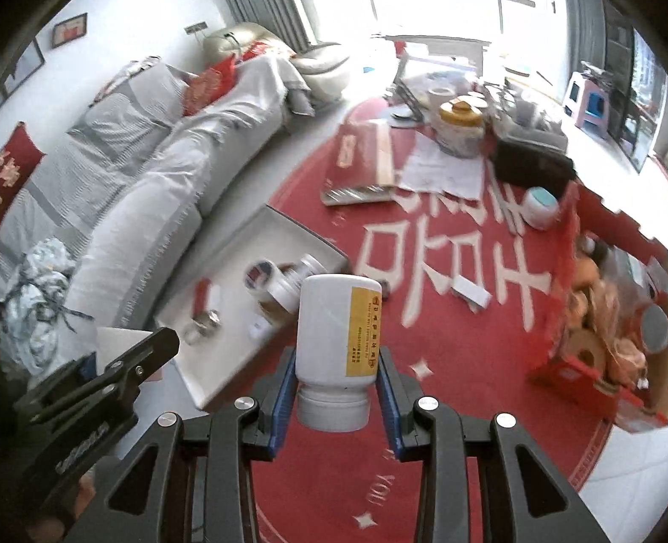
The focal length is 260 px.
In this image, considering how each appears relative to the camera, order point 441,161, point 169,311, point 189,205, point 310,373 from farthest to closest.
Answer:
point 189,205
point 441,161
point 169,311
point 310,373

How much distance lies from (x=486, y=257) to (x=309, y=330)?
0.318m

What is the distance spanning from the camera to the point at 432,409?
0.070 m

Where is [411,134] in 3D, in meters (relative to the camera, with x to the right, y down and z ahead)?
(0.177, -0.317, 0.525)

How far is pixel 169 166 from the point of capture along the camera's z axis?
82.5cm

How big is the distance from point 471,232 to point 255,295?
0.321m

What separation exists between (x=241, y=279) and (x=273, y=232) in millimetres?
98

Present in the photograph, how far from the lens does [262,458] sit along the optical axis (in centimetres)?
6.2

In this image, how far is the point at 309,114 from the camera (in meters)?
1.433

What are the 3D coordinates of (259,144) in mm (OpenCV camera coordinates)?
(-400, -683, 1250)

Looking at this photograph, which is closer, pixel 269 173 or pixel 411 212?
pixel 411 212

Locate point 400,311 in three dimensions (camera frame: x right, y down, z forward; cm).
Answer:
(8.2, 4.9, 31.3)

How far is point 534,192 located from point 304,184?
418mm

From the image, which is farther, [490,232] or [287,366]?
[490,232]

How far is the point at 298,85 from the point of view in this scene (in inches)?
49.82

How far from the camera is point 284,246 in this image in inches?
16.26

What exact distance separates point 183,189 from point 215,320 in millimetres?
746

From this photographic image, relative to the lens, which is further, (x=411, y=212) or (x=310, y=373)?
(x=411, y=212)

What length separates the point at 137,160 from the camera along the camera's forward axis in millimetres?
1015

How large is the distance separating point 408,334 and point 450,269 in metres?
0.107

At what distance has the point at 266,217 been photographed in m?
0.448

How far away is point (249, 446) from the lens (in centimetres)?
6.1

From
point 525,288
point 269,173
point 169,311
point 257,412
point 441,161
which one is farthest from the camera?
point 269,173
